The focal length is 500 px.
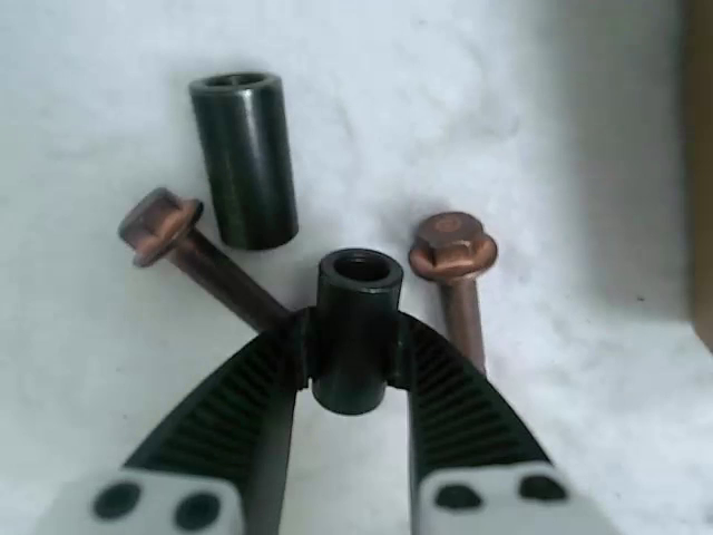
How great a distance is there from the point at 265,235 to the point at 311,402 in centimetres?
6.9

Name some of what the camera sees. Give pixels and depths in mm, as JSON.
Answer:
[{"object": "white table", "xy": [534, 90], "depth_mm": 113}, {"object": "copper-coloured flanged hex-head bolt", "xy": [453, 262], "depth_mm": 119}, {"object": "black cylindrical metal sleeve", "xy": [358, 312], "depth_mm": 115}]

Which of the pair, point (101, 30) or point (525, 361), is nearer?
point (101, 30)

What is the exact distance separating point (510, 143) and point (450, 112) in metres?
0.017

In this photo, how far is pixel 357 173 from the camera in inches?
4.79

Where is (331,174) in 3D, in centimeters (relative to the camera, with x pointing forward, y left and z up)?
(12.2, 0.8, 2.3)

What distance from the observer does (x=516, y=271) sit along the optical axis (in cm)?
13.7

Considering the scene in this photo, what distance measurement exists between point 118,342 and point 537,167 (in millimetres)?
125

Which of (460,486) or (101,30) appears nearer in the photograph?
(460,486)

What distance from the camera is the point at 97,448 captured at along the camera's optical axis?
0.167m

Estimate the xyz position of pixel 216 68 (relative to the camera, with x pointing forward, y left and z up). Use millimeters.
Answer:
(112, 33, 44)

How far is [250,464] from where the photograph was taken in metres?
0.085

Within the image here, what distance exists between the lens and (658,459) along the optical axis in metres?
0.178

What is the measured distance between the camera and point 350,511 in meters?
0.187

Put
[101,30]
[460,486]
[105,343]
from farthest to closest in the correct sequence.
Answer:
[105,343]
[101,30]
[460,486]

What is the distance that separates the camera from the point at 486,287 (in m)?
0.139

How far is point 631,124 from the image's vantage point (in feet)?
0.386

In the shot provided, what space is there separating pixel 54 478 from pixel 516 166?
182mm
